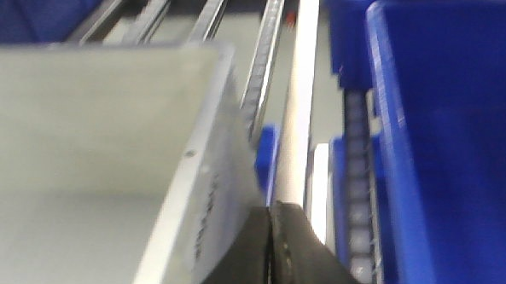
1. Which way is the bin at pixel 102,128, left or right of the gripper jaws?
left
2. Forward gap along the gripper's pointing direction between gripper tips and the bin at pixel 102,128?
12.7 in
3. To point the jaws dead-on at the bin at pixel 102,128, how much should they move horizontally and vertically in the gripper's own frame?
left: 7.1 in, then down: 3.9 in
